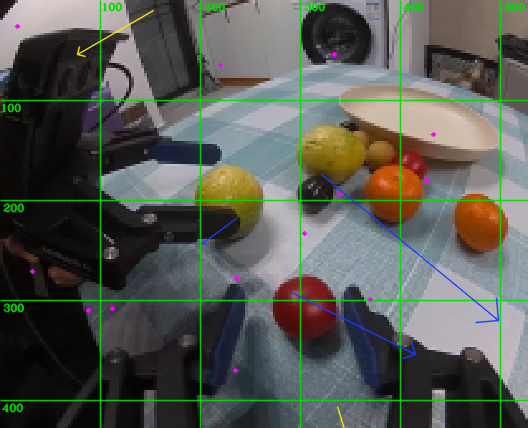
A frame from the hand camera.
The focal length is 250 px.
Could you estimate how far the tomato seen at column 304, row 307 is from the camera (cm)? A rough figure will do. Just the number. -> 11
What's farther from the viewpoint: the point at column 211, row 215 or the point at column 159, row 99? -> point at column 159, row 99
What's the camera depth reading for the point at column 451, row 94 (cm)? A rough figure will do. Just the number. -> 35
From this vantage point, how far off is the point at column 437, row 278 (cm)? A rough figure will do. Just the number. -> 12
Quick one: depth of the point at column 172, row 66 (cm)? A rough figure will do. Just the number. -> 228
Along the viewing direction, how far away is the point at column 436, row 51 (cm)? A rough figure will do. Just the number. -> 161
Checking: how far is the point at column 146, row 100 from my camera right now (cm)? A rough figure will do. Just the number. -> 157
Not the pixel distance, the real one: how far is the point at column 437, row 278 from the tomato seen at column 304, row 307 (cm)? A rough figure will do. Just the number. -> 9
